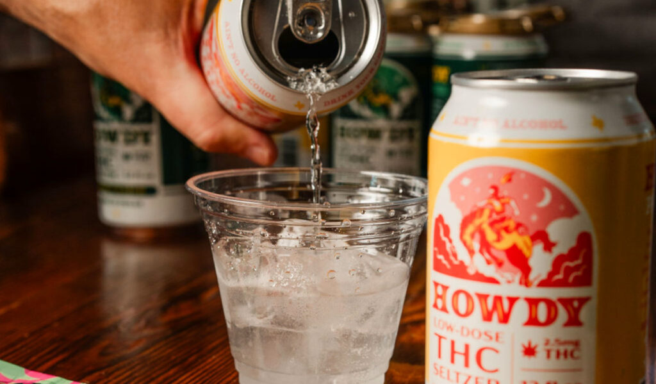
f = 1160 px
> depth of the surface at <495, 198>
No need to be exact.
14 inches
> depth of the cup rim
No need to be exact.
15 inches
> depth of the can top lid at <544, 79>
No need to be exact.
15 inches
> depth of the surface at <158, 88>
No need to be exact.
20 inches
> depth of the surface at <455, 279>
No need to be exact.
14 inches
